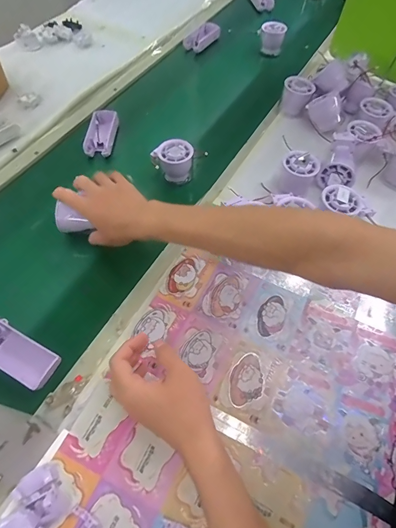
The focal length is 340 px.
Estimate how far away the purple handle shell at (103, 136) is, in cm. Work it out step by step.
Endpoints: (105, 109), (92, 157)
Real size ≈ 9.4 cm
Size in pixels = √((105 − 92)² + (157 − 109)²) = 50 px
Distance = focal length × real size / size in pixels = 340 × 9.4 / 50 = 63.9 cm
